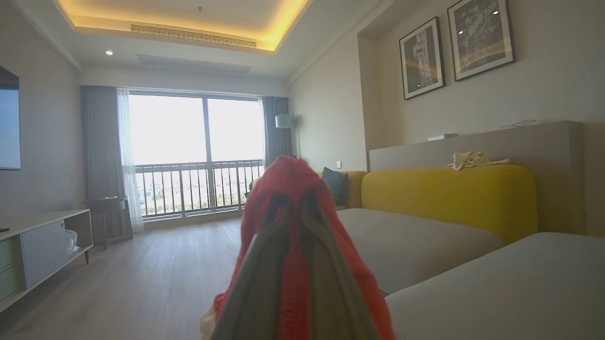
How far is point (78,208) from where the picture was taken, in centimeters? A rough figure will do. 241 centimeters
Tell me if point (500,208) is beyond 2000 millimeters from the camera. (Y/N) N
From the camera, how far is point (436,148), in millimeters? 1691 millimeters
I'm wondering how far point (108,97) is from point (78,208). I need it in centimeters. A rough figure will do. 134 centimeters
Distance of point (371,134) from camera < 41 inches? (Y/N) N
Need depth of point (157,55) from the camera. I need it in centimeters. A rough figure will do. 285 centimeters
